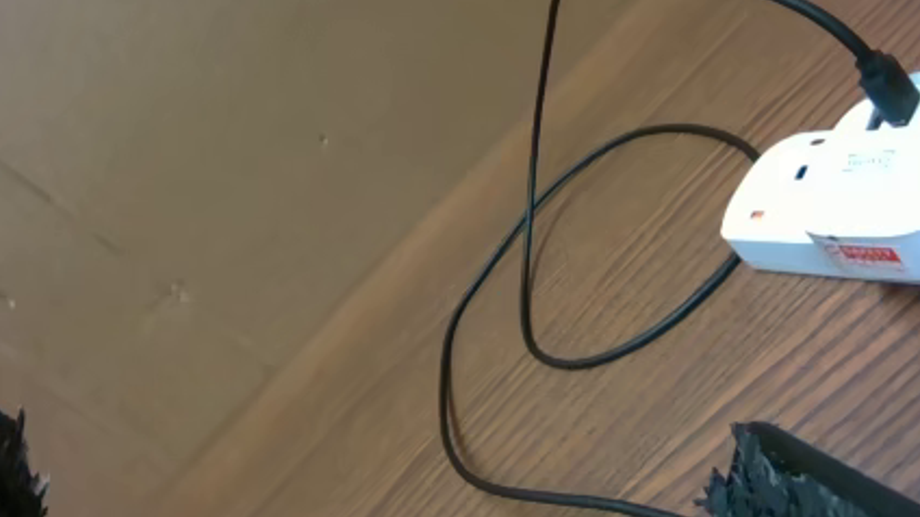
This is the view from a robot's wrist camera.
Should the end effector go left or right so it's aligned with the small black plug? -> It's right for the small black plug.
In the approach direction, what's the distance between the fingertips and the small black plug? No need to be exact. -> I'd say 144 mm.
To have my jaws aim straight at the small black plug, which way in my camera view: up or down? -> Up.
